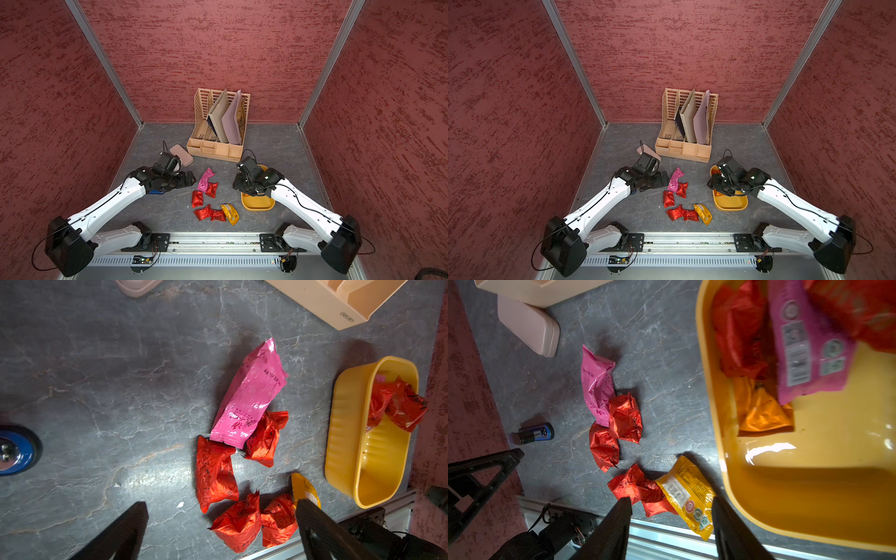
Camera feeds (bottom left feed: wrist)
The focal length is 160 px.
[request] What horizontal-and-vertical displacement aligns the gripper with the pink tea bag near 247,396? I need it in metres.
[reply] right: 0.030 metres, then up: 0.027 metres
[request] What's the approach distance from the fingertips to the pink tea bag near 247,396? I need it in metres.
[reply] 0.112 metres
